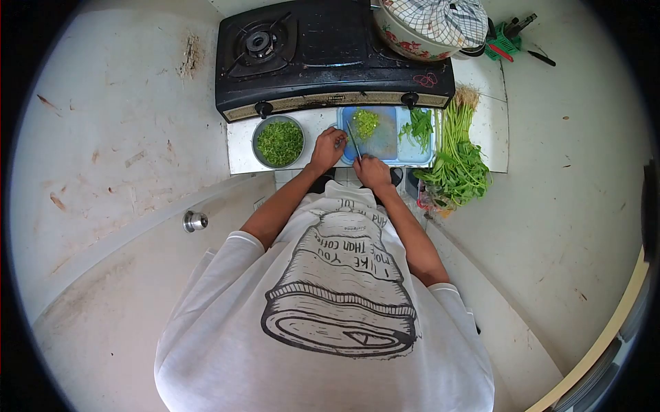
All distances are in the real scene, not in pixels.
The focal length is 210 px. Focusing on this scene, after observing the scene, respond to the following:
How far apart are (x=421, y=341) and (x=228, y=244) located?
0.317 meters

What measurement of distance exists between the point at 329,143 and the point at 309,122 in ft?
0.519

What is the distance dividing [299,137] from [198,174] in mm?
313

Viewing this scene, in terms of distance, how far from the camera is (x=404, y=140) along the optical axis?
2.046ft

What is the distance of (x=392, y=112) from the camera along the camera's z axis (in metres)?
0.584

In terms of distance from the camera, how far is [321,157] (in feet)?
1.768

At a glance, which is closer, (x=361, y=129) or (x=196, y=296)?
(x=196, y=296)

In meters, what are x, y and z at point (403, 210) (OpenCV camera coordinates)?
(0.160, -0.007, 0.479)

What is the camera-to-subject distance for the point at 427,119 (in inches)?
22.96

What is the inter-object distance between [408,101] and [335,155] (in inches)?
10.84

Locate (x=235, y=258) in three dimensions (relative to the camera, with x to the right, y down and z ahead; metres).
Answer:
(-0.150, 0.067, 0.289)

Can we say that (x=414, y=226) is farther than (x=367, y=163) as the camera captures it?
No

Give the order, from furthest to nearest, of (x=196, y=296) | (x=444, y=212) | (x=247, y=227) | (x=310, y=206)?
(x=444, y=212)
(x=310, y=206)
(x=247, y=227)
(x=196, y=296)

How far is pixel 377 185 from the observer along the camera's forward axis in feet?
1.787

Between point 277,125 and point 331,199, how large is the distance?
321 mm

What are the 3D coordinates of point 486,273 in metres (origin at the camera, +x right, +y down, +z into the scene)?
(0.692, 0.271, 0.754)

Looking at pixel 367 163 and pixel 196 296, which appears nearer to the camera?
pixel 196 296

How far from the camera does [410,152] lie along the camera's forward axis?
2.105 ft

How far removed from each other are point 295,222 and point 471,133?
69.7 centimetres

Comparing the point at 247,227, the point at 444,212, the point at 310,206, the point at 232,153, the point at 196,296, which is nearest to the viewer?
the point at 196,296

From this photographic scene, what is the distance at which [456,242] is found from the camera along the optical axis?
42.49 inches

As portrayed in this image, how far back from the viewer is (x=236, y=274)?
0.257 meters

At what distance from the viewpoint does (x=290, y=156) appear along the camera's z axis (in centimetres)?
61.0
